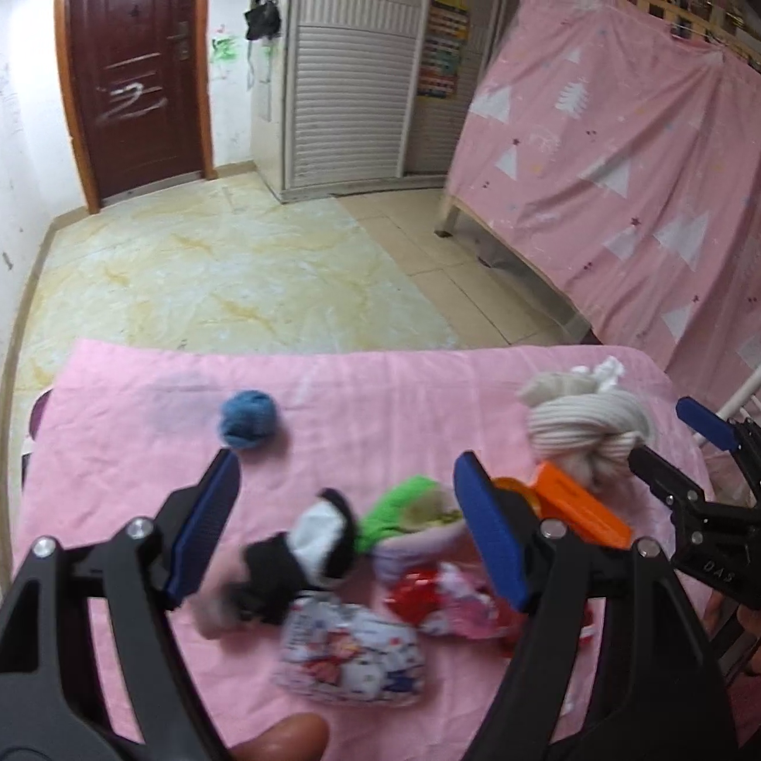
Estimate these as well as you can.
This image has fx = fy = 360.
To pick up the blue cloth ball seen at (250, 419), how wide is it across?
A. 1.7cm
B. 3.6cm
B
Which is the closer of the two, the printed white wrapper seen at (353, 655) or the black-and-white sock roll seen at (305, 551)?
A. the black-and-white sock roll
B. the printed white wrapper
B
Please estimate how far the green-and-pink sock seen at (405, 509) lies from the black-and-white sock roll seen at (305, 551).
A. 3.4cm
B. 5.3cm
B
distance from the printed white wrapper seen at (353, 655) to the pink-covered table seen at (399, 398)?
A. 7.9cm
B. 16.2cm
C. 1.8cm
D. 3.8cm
B
